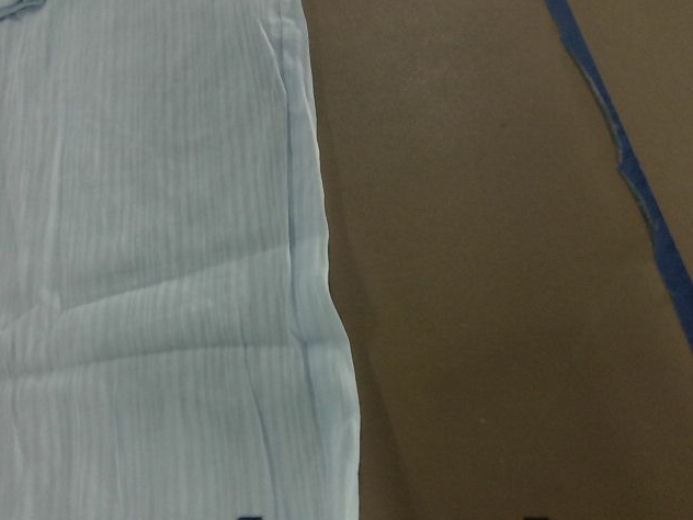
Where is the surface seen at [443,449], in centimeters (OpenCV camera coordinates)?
(3.7, 7.1, 19.1)

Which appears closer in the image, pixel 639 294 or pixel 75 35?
pixel 639 294

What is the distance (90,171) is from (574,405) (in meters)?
0.240

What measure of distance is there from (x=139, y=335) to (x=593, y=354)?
7.30 inches

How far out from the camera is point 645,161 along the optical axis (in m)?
0.211

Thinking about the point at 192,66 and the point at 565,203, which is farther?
the point at 192,66

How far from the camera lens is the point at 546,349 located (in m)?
0.196

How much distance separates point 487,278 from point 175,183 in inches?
5.87

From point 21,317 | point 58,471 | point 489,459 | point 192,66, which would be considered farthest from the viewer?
point 192,66

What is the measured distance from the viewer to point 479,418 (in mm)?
192

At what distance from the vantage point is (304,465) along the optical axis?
0.196m

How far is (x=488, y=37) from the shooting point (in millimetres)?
240

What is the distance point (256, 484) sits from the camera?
0.645ft

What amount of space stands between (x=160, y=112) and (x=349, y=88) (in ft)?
0.313

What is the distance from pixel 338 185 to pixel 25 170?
161mm

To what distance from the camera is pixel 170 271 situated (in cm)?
22.8

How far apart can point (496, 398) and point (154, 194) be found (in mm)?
177

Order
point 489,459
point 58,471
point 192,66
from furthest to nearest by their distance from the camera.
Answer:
point 192,66 → point 58,471 → point 489,459

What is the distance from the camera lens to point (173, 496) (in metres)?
0.200

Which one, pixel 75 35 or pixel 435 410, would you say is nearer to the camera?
pixel 435 410

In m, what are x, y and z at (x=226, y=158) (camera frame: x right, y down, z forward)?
(-0.057, -0.048, 0.241)

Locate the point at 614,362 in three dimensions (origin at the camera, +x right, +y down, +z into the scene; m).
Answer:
(0.101, 0.039, 0.191)

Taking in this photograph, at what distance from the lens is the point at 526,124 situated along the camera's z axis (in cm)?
22.4
